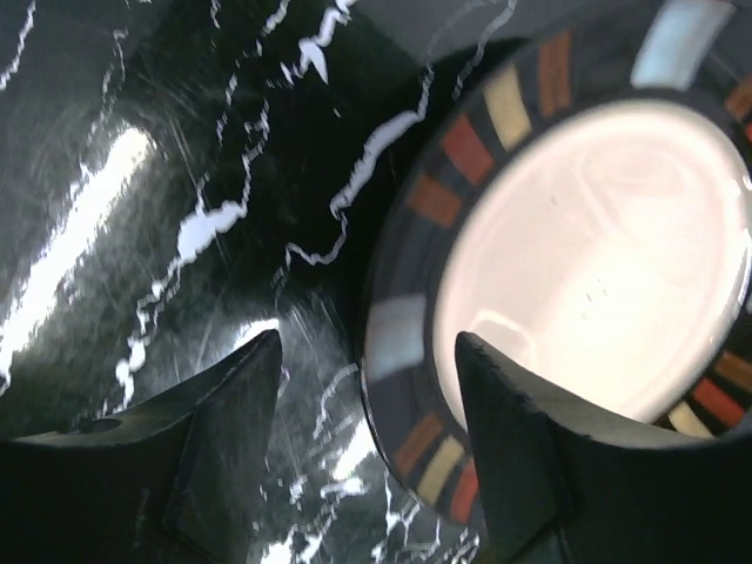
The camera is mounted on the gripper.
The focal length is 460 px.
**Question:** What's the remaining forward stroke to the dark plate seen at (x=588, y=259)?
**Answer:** 1.9 inches

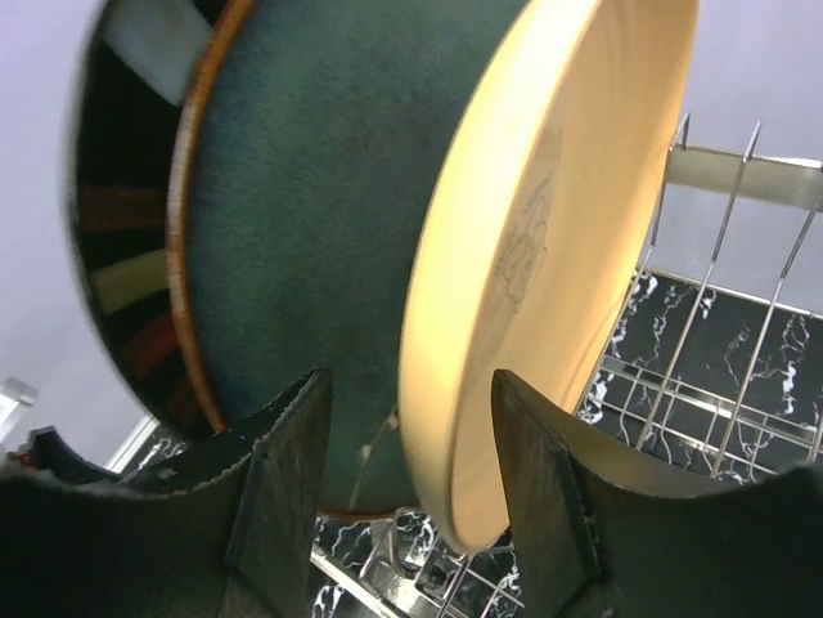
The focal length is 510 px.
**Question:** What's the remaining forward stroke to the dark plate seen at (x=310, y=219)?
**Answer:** 1.3 inches

